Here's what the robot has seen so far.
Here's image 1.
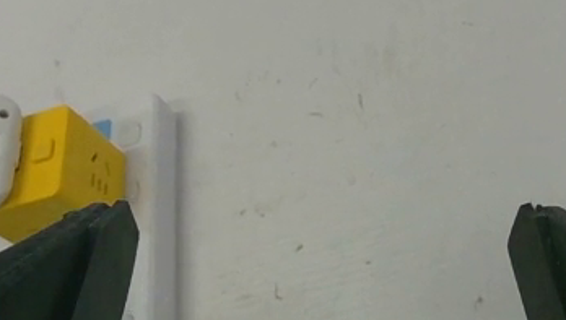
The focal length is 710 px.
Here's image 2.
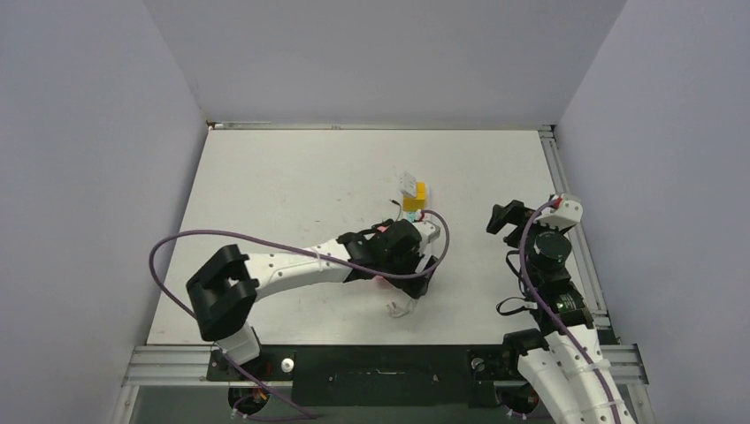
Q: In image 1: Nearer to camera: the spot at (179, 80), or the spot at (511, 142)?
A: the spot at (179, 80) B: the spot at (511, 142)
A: B
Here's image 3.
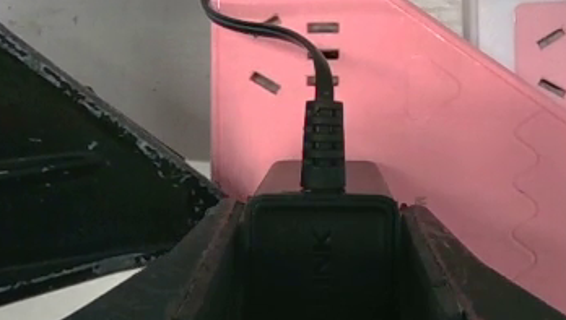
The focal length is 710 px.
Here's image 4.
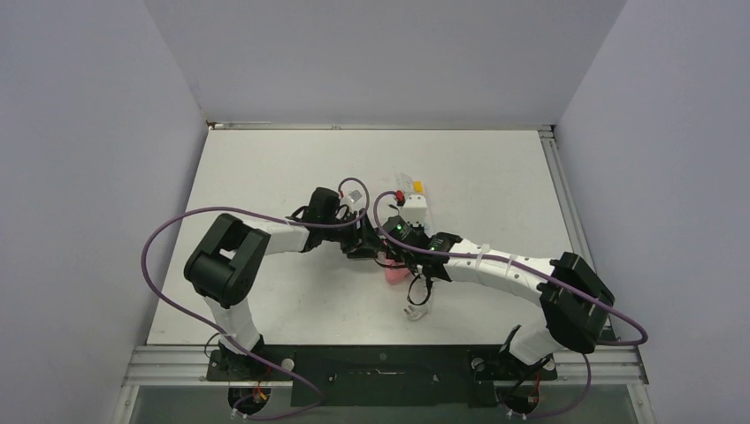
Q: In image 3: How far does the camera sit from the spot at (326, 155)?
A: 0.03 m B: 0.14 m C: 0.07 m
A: B
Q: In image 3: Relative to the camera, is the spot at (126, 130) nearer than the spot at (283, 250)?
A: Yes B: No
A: B
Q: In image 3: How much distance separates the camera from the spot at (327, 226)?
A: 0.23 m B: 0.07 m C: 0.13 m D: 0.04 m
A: C
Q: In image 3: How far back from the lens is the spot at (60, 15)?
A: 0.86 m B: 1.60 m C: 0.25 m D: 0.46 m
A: C
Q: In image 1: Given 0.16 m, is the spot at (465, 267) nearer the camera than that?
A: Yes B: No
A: B
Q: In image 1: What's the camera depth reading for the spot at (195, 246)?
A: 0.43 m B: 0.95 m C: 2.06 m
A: A
